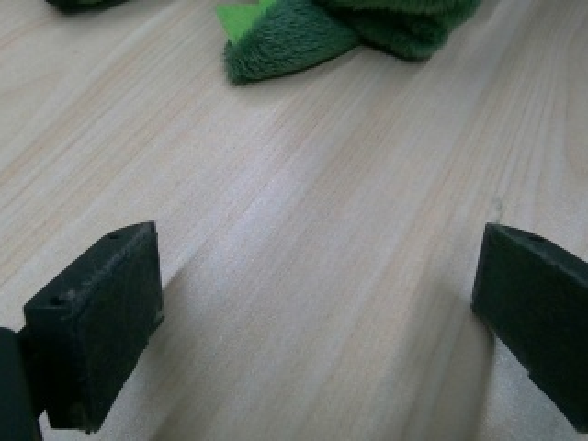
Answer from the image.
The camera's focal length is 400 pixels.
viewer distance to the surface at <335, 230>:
0.114m
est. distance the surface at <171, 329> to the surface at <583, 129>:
0.143m
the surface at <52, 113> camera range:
0.131m
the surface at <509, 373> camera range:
0.097m
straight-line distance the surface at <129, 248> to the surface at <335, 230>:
0.058m
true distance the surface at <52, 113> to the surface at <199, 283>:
0.082m
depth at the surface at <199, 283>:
0.105m
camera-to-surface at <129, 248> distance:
0.075m
